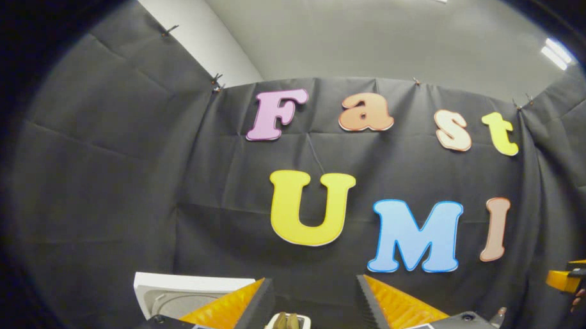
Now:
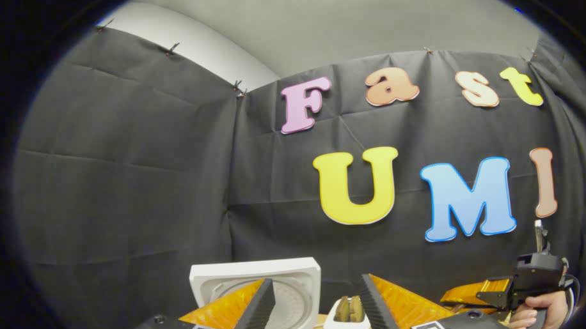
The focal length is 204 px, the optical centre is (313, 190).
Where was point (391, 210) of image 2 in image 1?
[338, 236]
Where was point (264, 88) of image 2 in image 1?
[242, 88]
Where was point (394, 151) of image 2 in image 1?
[352, 180]
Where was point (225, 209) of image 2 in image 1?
[174, 205]
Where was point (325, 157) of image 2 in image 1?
[284, 173]
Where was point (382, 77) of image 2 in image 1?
[361, 102]
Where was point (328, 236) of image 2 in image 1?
[273, 251]
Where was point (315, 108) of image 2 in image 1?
[285, 120]
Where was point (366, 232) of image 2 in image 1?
[311, 253]
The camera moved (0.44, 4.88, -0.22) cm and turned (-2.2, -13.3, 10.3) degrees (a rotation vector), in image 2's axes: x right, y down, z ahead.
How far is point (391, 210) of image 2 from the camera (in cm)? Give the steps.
Same point in image 1: (338, 236)
Lens distortion: too large to triangulate
Depth ≈ 72.5 cm
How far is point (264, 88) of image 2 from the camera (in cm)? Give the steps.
Same point in image 1: (242, 88)
Lens distortion: too large to triangulate
Depth ≈ 112.8 cm
